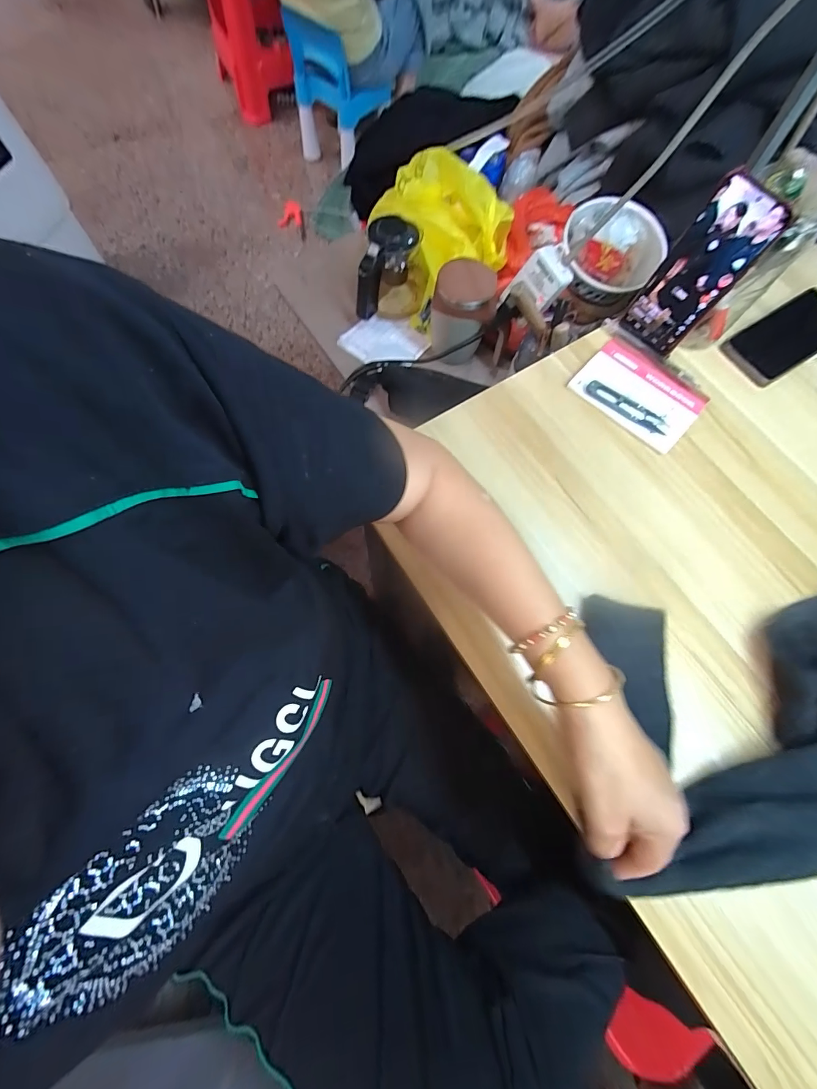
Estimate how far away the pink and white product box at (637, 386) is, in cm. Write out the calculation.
Endpoints: (590, 358), (688, 429)
Actual size ≈ 14.5 cm
Size in pixels = √((688 - 590)² + (429 - 358)²) = 121 px
Focal length ≈ 410 px
Distance from the camera = focal length · actual size / size in pixels = 410 · 14.5 / 121 = 49.1 cm
